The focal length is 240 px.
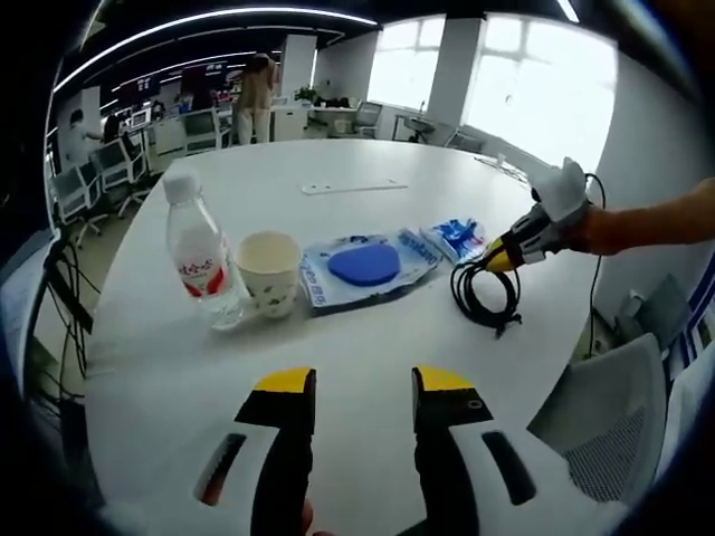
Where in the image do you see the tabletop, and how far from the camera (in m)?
(369, 357), 0.234 m

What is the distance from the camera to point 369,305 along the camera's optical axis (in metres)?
0.289

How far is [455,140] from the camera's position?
2079mm

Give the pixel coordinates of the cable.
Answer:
(484,295)

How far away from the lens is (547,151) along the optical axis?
5.272ft

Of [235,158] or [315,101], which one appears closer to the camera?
[235,158]

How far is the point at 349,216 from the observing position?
44.8 centimetres

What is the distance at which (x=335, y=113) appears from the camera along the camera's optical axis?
298.7cm

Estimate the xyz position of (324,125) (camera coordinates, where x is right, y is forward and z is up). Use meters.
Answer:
(-0.830, 4.185, 2.882)

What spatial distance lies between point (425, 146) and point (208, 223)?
132.5cm

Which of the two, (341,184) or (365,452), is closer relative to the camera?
(365,452)

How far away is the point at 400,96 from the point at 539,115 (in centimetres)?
240.8

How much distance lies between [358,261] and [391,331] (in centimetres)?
11.3

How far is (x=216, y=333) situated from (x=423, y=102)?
12.056 feet

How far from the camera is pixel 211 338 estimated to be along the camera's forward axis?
21.2 centimetres

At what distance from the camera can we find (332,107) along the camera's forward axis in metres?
2.888

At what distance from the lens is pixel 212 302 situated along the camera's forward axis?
192 millimetres

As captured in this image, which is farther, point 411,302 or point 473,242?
point 473,242

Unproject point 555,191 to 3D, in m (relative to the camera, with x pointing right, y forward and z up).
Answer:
(0.217, 0.193, 0.085)
